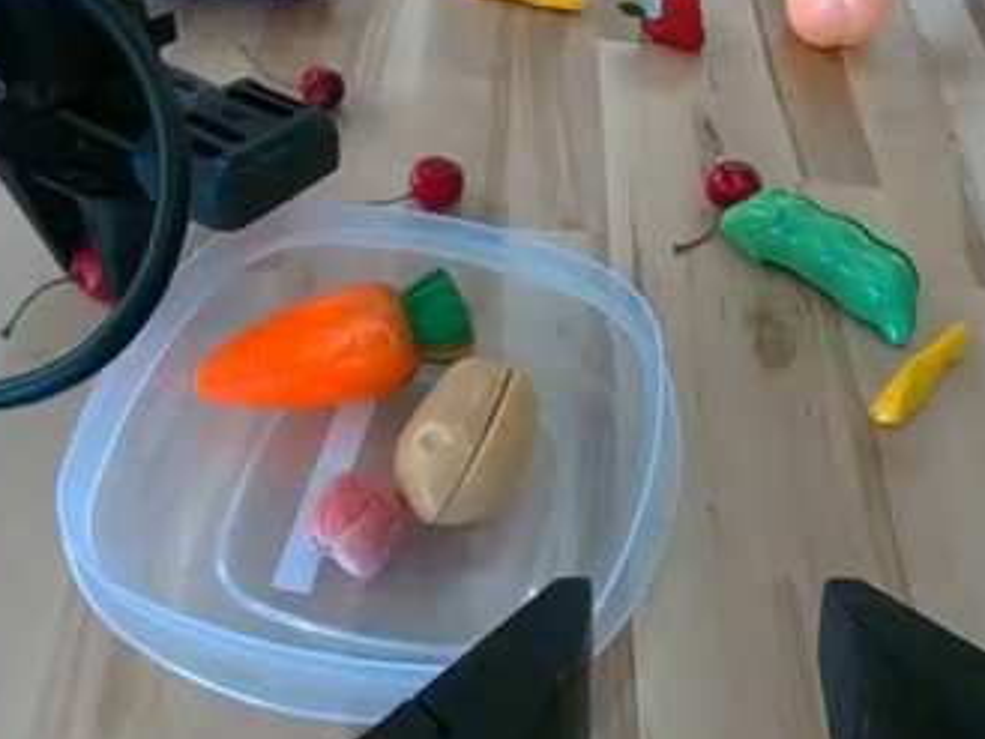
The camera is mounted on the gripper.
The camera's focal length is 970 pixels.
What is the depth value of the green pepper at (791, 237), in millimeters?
The green pepper at (791, 237) sits about 388 millimeters away.

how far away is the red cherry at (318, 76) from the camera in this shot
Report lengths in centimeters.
The red cherry at (318, 76) sits about 42.2 centimeters away.

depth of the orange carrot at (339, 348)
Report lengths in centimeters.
It's about 30.5 centimeters away.

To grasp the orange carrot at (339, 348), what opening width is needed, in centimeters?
Close to 3.6 centimeters.

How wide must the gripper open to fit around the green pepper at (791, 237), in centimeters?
Best guess: 3.0 centimeters.

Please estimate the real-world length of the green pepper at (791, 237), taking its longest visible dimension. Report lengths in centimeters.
Somewhere around 8.3 centimeters.

